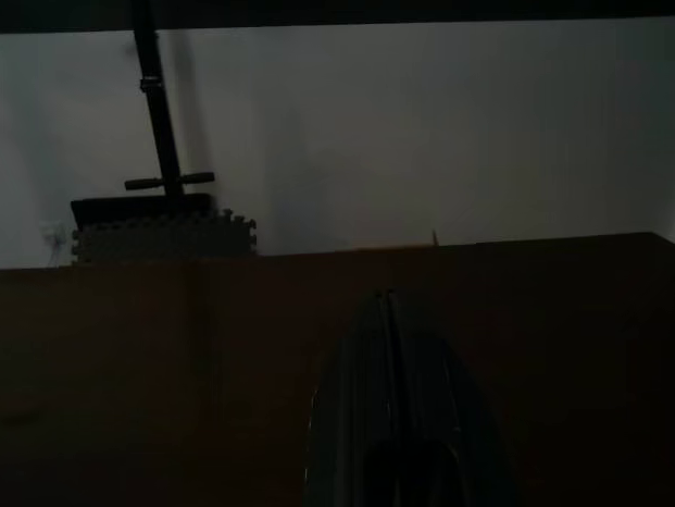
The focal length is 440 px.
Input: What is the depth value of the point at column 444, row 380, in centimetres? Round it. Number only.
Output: 8
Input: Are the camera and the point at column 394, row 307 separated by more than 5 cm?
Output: Yep.
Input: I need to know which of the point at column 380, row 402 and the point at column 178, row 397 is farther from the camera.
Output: point at column 178, row 397
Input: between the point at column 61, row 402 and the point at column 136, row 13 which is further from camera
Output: point at column 136, row 13
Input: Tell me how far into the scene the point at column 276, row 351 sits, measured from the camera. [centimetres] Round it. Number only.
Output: 42
